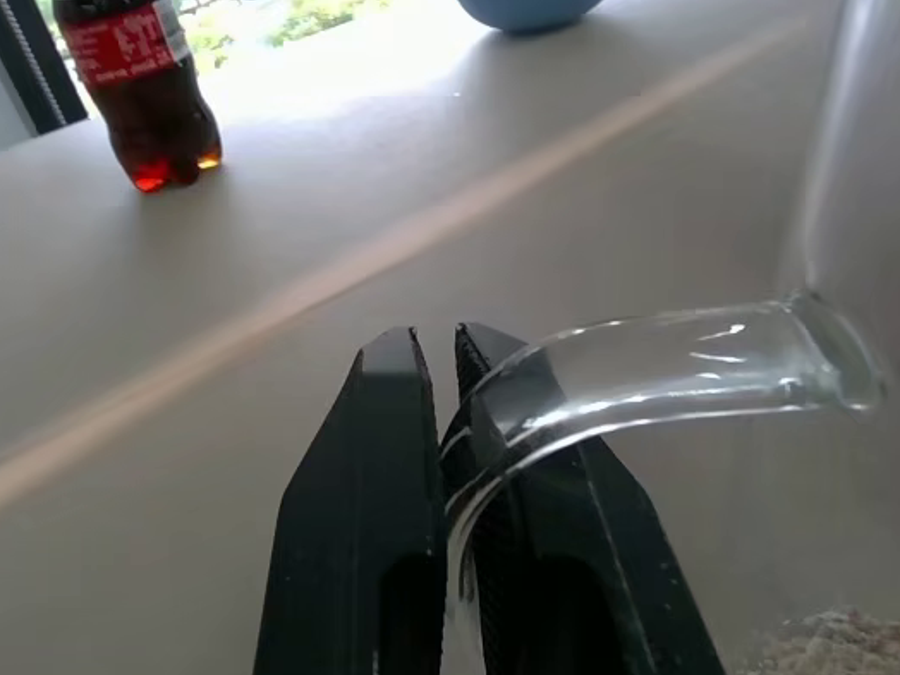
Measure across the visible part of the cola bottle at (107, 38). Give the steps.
Real span ≈ 5.4 cm
Edge pixels: (71, 53), (175, 12)
Span in pixels = sqrt((175 - 71)^2 + (53 - 12)^2) = 112 px
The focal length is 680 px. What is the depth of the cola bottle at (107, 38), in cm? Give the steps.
Depth = focal length * real span / span in pixels = 680 * 5.4 / 112 = 32.8 cm
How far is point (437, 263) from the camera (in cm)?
24.8
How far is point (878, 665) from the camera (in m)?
0.11
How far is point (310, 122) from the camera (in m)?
0.41
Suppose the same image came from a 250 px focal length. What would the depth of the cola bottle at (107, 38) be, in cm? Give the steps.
Depth = focal length * real span / span in pixels = 250 * 5.4 / 112 = 12.1 cm
